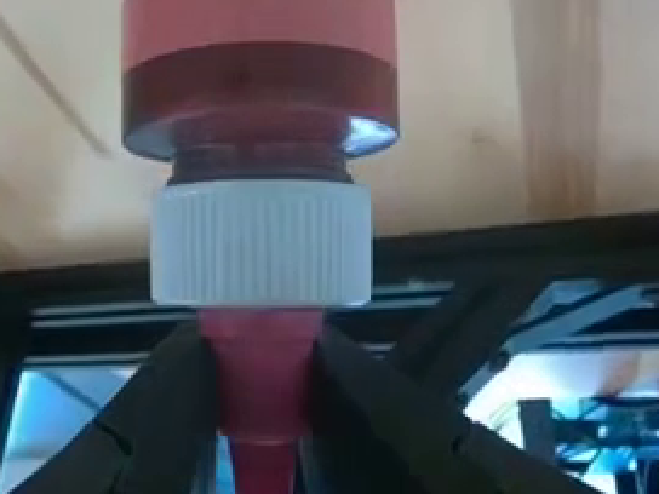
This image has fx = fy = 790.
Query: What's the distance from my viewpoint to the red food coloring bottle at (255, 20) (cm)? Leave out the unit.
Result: 8.6
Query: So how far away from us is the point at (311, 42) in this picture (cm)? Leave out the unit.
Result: 8.7
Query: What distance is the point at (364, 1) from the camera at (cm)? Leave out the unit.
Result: 9.2
